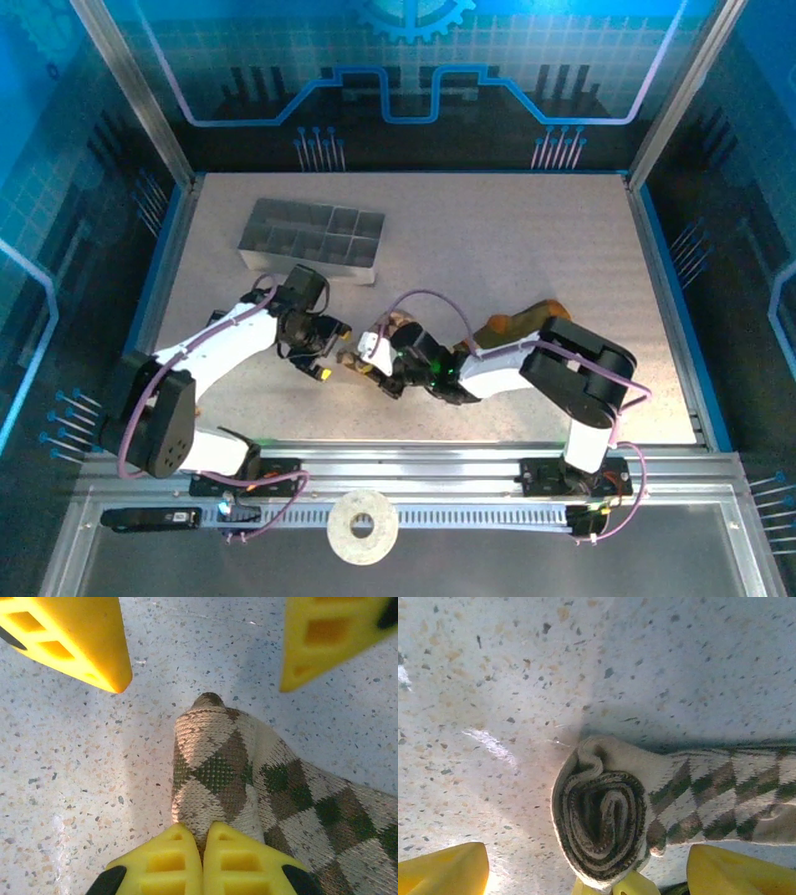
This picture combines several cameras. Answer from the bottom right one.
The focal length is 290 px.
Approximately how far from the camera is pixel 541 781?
13.2cm

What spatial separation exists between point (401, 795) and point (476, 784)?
1.17 inches

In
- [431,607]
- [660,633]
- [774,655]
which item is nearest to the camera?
[431,607]

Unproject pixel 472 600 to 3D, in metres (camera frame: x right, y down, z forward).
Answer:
(-0.035, -0.041, 0.080)

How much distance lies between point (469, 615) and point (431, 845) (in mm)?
112

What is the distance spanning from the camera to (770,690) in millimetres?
138

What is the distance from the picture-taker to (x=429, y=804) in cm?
12.1

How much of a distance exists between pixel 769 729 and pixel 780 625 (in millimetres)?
58

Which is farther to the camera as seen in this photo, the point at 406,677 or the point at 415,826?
the point at 415,826

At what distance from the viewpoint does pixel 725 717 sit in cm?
14.0

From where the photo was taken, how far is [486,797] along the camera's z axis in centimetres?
12.8

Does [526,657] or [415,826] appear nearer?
[526,657]

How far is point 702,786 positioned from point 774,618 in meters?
0.083

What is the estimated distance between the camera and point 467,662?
0.090m

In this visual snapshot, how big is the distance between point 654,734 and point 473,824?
96mm

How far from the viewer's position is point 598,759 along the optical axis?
0.120m

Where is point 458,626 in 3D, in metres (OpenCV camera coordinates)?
(-0.040, -0.035, 0.083)

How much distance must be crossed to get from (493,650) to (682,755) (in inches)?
3.78

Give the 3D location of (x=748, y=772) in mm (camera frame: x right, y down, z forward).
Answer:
(81, 14, 159)

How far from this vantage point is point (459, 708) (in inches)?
3.87

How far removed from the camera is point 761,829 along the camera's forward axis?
0.190 m

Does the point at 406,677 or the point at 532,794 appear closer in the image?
the point at 406,677

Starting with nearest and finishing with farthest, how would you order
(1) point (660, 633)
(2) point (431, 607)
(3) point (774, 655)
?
1. (2) point (431, 607)
2. (1) point (660, 633)
3. (3) point (774, 655)
